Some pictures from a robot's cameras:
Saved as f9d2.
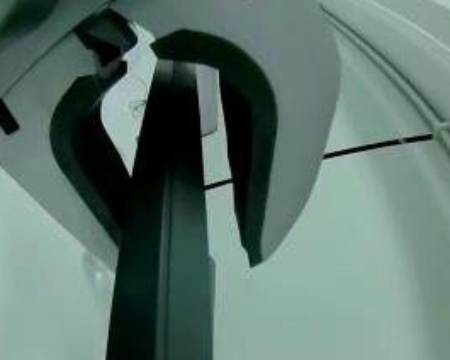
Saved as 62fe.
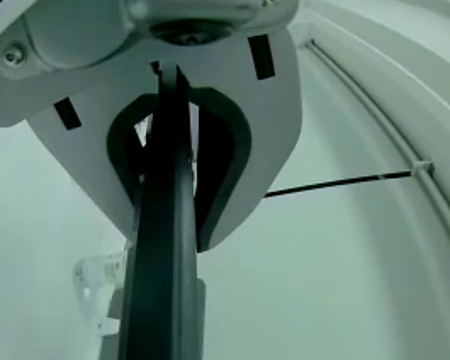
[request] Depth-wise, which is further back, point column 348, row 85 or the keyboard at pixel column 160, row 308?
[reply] Point column 348, row 85.
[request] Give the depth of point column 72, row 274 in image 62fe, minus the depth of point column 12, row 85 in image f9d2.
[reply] 36.3 cm.
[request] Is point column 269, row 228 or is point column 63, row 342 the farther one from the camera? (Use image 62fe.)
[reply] Point column 269, row 228.
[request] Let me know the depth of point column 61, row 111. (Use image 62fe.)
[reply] 9.5 cm.
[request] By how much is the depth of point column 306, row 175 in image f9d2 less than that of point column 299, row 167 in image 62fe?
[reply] 98.4 cm.
